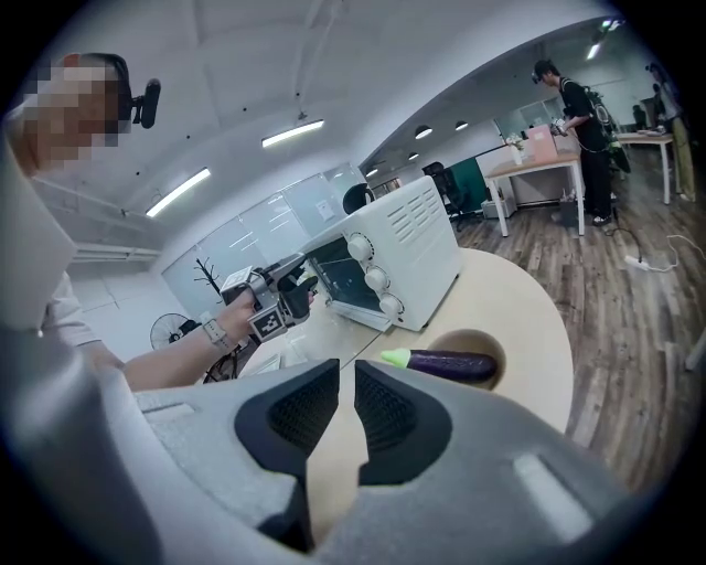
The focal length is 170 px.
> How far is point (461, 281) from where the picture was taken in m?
Approximately 0.38 metres.
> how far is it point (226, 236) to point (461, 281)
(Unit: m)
Approximately 4.04 metres.
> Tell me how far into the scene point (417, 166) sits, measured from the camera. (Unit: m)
Approximately 3.82 metres.
